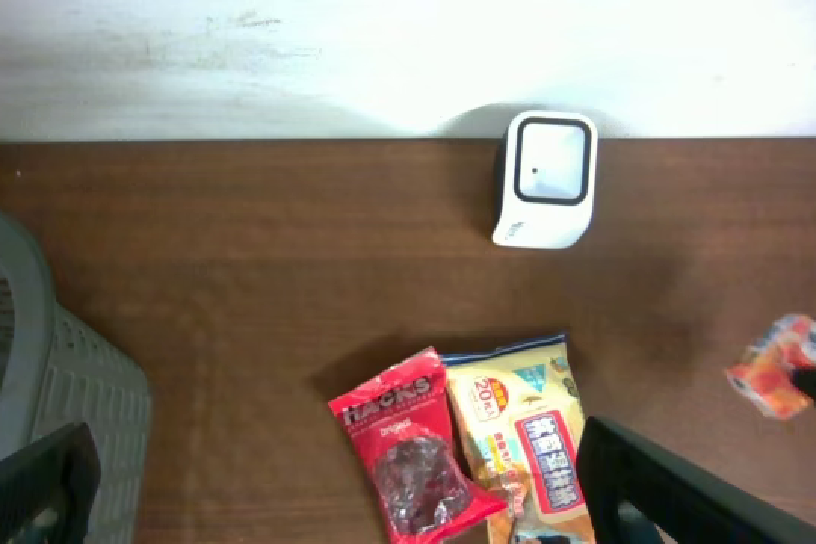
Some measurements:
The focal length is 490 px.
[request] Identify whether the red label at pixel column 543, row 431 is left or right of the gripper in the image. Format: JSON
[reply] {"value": "right"}
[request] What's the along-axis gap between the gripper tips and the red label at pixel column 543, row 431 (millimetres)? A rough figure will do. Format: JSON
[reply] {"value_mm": 270}
